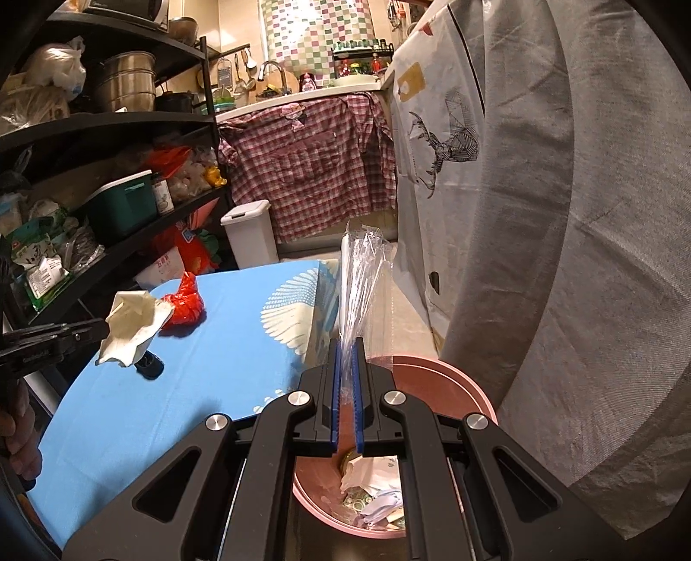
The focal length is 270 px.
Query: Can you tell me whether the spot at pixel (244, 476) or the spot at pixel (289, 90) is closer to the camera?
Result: spot at pixel (244, 476)
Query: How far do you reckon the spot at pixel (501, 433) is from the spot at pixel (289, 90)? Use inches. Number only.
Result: 70.8
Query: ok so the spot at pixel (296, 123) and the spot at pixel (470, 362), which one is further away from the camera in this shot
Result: spot at pixel (296, 123)
